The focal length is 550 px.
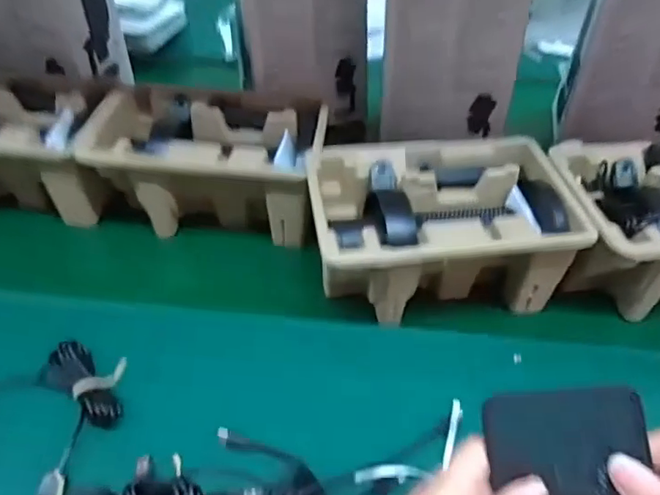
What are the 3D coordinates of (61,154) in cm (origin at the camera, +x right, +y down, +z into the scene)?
(-26.2, -9.0, 54.0)

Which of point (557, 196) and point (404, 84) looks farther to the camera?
point (404, 84)

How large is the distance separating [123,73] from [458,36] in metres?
0.47

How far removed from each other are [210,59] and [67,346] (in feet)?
2.56

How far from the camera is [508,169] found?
511 millimetres

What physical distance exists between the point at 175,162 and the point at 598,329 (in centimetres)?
44.6

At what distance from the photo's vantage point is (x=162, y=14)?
889 millimetres

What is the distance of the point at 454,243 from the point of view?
0.44m

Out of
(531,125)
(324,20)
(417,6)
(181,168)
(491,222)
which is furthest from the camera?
(531,125)

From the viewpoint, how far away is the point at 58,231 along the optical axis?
0.62m

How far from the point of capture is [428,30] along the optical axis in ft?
1.98

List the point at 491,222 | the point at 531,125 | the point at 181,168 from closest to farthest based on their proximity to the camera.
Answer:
the point at 491,222 < the point at 181,168 < the point at 531,125

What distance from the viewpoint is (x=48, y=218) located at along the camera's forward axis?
2.046ft

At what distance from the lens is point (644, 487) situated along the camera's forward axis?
0.27m

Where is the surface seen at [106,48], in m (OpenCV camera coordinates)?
(-0.298, -0.266, 0.740)

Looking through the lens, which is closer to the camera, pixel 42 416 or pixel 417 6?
pixel 42 416

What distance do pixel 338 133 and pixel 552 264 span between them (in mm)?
373

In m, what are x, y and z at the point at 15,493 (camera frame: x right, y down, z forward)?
(-0.264, 0.207, 0.465)

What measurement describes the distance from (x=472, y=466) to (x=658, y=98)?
57.3 cm

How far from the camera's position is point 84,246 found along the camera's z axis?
2.011ft

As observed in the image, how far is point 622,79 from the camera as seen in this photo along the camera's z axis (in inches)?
25.81

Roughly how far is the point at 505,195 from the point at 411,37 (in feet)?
0.71

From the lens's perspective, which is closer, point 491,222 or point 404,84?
point 491,222
